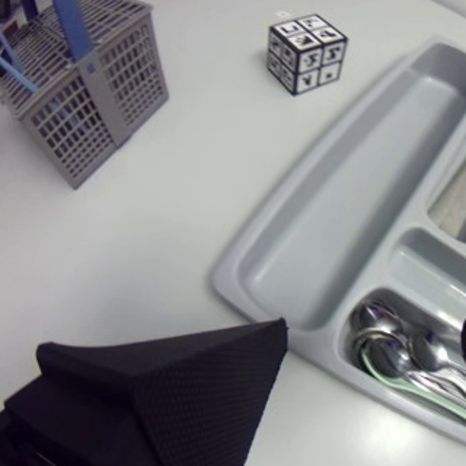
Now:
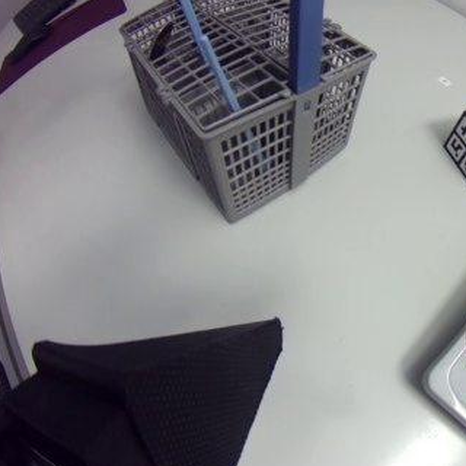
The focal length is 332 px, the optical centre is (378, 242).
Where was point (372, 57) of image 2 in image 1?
[146, 9]
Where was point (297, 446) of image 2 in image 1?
hidden
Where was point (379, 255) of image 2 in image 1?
[191, 180]
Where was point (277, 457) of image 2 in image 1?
hidden
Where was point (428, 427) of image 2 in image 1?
hidden
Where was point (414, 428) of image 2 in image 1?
hidden
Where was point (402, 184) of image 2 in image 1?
[218, 112]
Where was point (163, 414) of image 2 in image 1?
on the gripper
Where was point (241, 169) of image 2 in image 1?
[59, 137]
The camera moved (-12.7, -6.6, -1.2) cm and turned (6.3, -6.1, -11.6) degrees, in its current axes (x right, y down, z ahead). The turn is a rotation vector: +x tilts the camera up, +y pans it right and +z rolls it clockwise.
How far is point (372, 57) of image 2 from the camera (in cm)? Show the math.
In image 1: (146, 9)
Lens distortion: too large to triangulate
Depth by eye ≈ 22.4 cm
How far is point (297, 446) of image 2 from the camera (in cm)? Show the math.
In image 1: hidden, so can't triangulate
Depth by eye ≈ 20.9 cm
